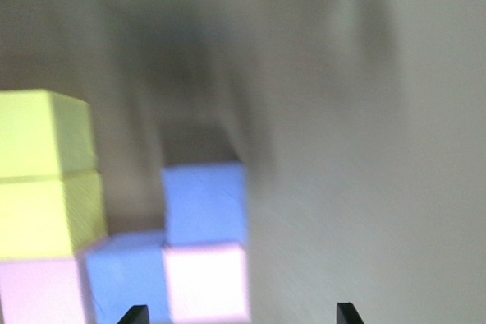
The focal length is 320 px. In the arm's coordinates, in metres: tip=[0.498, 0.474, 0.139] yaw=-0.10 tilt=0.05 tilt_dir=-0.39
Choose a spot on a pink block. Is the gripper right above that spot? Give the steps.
Pink block: pixel (207, 276)
Where the gripper would land: (245, 257)
Offset right in the image ≈ -0.029 m
Offset up in the image ≈ -0.014 m
Image right, in the arm's axes = (cos(yaw), sin(yaw)) = (cos(-0.10), sin(-0.10)) = (0.995, -0.100)
Image up, in the arm's axes = (-sin(yaw), cos(yaw)) = (0.100, 0.995)
Move = offset right × image right + offset up × image up = -0.029 × (0.995, -0.100) + (-0.014) × (0.100, 0.995) = (-0.030, -0.011) m
Goal = tip + move = (0.498, 0.474) + (-0.030, -0.011) = (0.468, 0.463) m
Length of the move = √((-0.030)² + (-0.011)²) = 0.032 m
Lined up (within 0.02 m)? 0.032 ≥ 0.02, so no
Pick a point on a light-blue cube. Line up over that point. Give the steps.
Light-blue cube: pixel (205, 194)
Where the gripper would land: (245, 257)
Offset right in the image ≈ -0.028 m
Offset up in the image ≈ 0.048 m
Image right, in the arm's axes = (cos(yaw), sin(yaw)) = (cos(-0.10), sin(-0.10)) = (0.995, -0.100)
Image up, in the arm's axes = (-sin(yaw), cos(yaw)) = (0.100, 0.995)
Move = offset right × image right + offset up × image up = -0.028 × (0.995, -0.100) + 0.048 × (0.100, 0.995) = (-0.023, 0.051) m
Goal = tip + move = (0.498, 0.474) + (-0.023, 0.051) = (0.475, 0.525) m
Length of the move = √((-0.023)² + 0.051²) = 0.056 m
Lined up before moving (within 0.02 m)? 0.056 ≥ 0.02, so no
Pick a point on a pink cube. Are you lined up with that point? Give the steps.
Pink cube: pixel (41, 292)
Where the gripper would land: (245, 257)
Offset right in the image ≈ -0.151 m
Offset up in the image ≈ -0.023 m
Image right, in the arm's axes = (cos(yaw), sin(yaw)) = (cos(-0.10), sin(-0.10)) = (0.995, -0.100)
Image up, in the arm's axes = (-sin(yaw), cos(yaw)) = (0.100, 0.995)
Move = offset right × image right + offset up × image up = -0.151 × (0.995, -0.100) + (-0.023) × (0.100, 0.995) = (-0.153, -0.008) m
Goal = tip + move = (0.498, 0.474) + (-0.153, -0.008) = (0.345, 0.466) m
Length of the move = √((-0.153)² + (-0.008)²) = 0.153 m
Lined up (within 0.02 m)? 0.153 ≥ 0.02, so no
